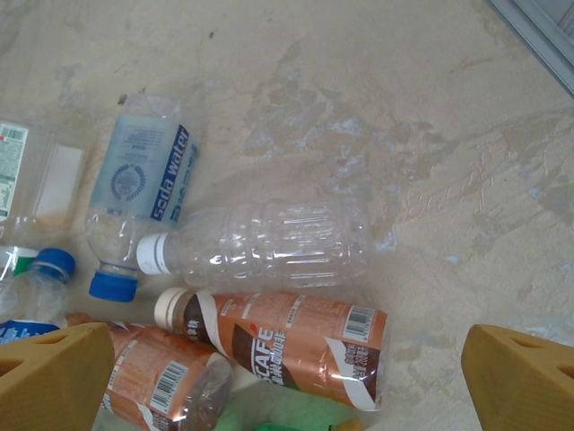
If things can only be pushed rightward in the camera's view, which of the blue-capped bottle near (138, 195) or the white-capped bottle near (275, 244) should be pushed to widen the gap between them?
the white-capped bottle
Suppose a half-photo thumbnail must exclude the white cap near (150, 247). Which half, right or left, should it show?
right
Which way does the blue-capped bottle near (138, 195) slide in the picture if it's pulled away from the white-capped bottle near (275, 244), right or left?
left
